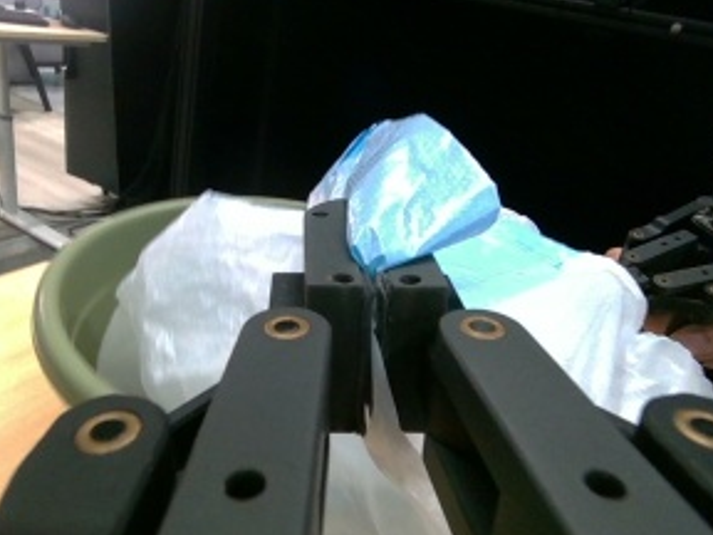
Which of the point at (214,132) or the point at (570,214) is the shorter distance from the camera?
point at (570,214)
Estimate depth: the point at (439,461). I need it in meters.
0.08
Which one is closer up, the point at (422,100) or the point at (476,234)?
point at (476,234)
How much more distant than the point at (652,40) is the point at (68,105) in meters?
0.94
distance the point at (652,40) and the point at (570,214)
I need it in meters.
0.36
